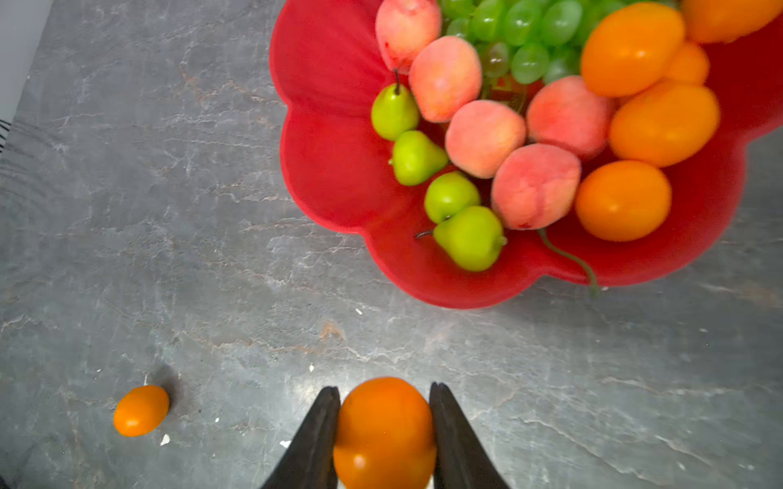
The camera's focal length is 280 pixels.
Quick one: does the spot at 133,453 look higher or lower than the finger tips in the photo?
lower

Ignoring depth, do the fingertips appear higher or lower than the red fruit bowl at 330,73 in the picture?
lower

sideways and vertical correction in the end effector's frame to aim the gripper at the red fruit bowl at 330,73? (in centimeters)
3.8 centimeters to the left, then 10.1 centimeters up

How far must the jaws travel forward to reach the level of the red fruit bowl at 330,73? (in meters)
0.153 meters

